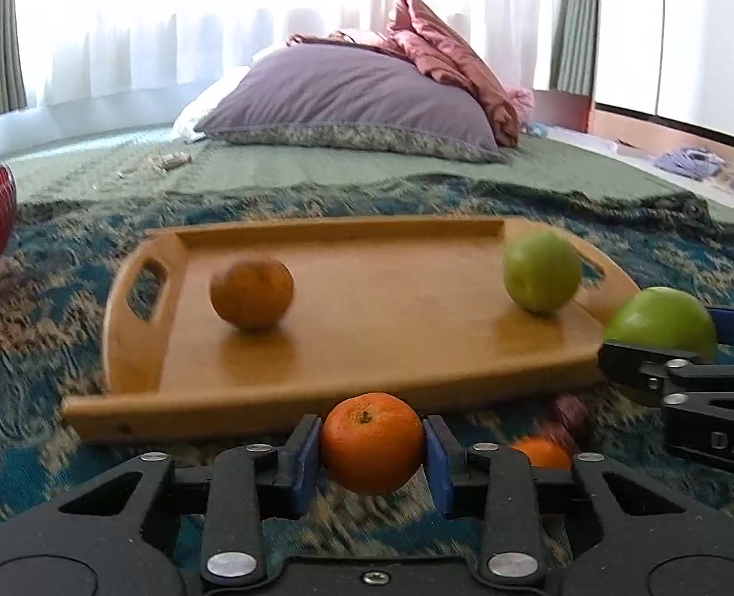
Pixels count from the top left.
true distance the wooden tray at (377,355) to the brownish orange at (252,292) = 7.9 cm
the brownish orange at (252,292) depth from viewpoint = 26.1 cm
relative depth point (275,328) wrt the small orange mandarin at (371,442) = 17.4 cm
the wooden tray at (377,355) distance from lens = 27.4 cm
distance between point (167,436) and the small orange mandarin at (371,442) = 12.7 cm
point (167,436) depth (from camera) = 20.3 cm
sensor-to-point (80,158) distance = 97.9 cm
